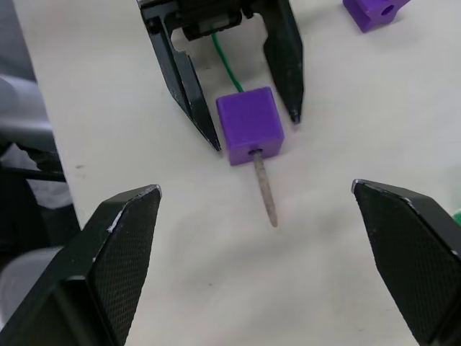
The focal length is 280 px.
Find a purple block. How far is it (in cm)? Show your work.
Location: (248, 114)
Edges: (244, 92), (257, 148)
Span in the image = sqrt((257 - 244)**2 + (148 - 92)**2) = 57 px
True span ~ 2.9 cm
Depth = focal length * true span / span in the image = 280 * 2.9 / 57 = 14.2 cm
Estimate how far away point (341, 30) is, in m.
0.18
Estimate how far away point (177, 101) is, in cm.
15.0
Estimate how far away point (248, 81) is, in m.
0.17
